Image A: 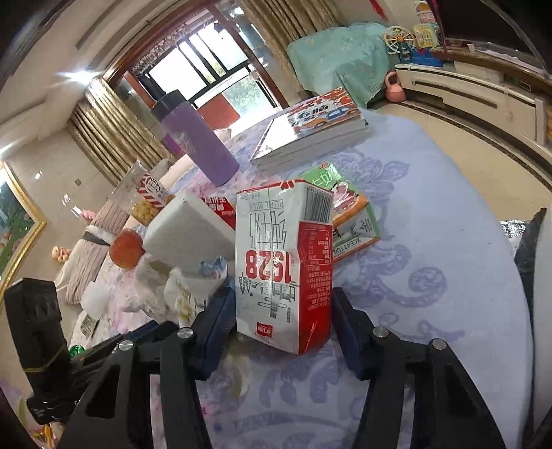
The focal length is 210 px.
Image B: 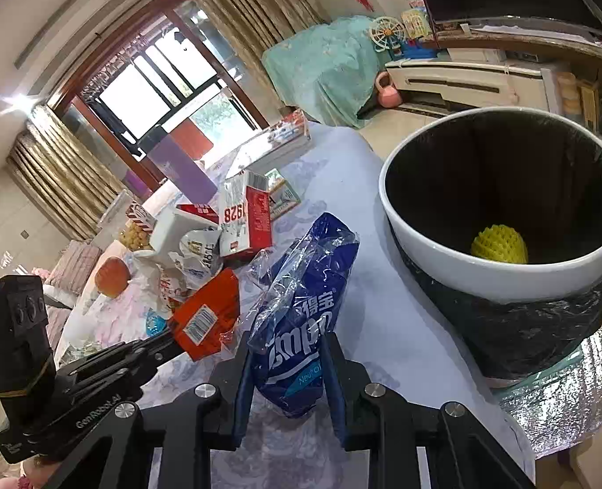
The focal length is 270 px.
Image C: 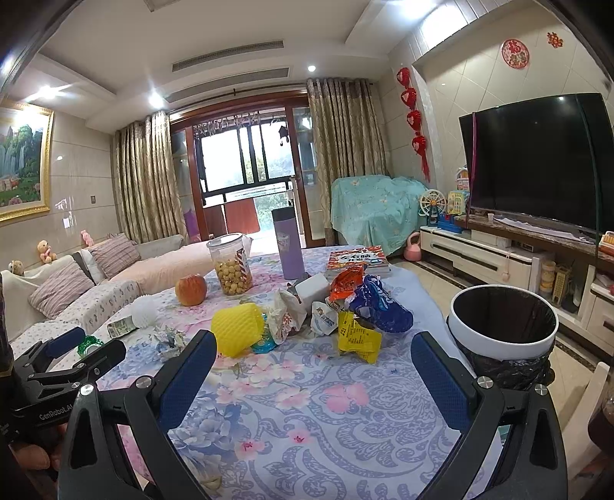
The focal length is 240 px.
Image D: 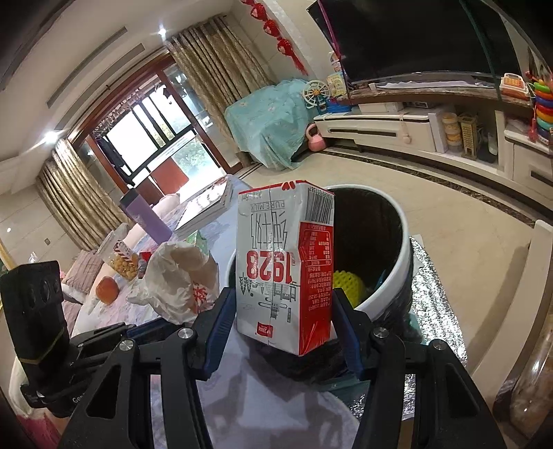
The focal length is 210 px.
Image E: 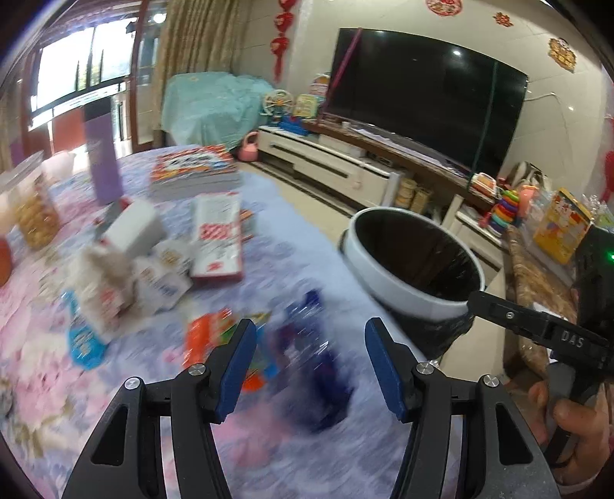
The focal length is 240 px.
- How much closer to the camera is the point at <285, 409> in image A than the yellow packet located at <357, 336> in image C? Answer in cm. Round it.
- 20 cm.
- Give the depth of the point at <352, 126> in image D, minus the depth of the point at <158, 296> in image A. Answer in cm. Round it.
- 110 cm.
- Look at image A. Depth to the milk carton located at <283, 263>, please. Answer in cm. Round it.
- 9 cm.
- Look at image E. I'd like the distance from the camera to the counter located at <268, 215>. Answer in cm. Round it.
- 30 cm.
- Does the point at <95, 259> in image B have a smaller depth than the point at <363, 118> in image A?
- No.
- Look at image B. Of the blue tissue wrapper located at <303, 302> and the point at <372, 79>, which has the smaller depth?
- The blue tissue wrapper located at <303, 302>.
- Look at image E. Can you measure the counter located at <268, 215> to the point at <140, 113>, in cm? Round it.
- 238 cm.
